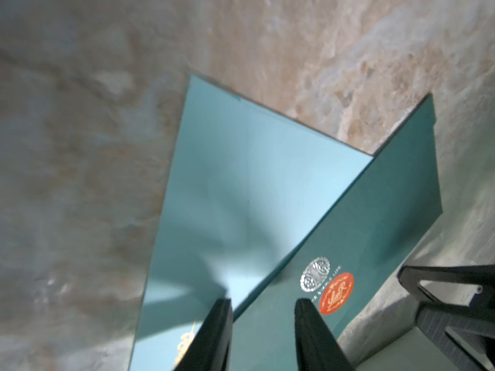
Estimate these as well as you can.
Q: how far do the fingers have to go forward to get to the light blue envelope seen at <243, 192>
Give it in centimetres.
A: Only counting the approach direction, the light blue envelope seen at <243, 192> is forward of the fingertip plane by 1.0 centimetres.
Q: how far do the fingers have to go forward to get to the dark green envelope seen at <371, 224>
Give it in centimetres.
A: Only counting the approach direction, the dark green envelope seen at <371, 224> is forward of the fingertip plane by 4.8 centimetres.
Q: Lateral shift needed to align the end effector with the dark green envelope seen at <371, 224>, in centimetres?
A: The arm's lateral step to align the jaws with the dark green envelope seen at <371, 224> is 7.1 centimetres to the right.
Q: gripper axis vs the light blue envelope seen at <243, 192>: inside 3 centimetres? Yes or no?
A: no
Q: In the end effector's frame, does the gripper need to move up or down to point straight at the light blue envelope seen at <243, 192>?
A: In the end effector's frame, the vertical direction toward the light blue envelope seen at <243, 192> is up.
